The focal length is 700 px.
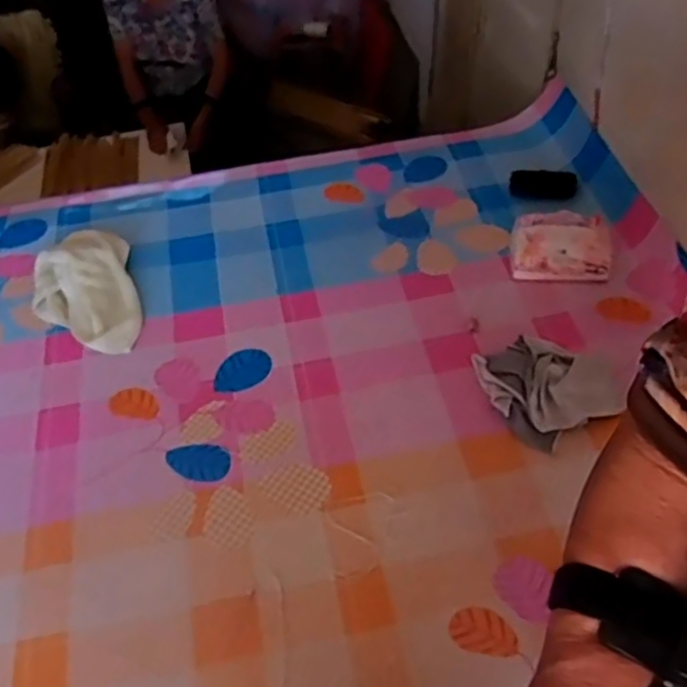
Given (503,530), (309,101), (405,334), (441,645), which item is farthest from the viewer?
(309,101)

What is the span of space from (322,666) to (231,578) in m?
0.145

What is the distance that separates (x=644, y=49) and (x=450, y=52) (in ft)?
2.603

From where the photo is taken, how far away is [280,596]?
79.4 centimetres

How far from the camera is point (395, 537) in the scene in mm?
834

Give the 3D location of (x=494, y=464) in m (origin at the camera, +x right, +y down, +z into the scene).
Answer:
(0.190, 0.152, 0.879)

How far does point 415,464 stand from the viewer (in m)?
0.891

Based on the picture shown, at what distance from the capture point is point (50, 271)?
108.2 cm

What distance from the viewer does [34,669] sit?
0.756m

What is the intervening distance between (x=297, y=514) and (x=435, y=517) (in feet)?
0.549

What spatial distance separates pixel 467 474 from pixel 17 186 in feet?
5.962

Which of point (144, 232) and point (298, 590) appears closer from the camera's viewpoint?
point (298, 590)

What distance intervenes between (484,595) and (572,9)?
2.845 ft

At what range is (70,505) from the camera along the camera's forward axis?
88.5 centimetres

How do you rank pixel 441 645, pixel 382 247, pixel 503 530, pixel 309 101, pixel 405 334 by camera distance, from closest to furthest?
pixel 441 645
pixel 503 530
pixel 405 334
pixel 382 247
pixel 309 101

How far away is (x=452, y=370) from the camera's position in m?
0.971

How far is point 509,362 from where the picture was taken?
3.095ft

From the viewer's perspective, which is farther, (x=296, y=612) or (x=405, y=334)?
(x=405, y=334)

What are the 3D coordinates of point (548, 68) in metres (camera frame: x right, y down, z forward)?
(0.343, -0.458, 1.166)

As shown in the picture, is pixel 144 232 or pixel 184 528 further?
pixel 144 232

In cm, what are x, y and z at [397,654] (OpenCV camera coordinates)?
(5.7, 33.3, 75.0)

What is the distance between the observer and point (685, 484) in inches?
12.46

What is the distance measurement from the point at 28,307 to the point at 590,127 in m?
0.931
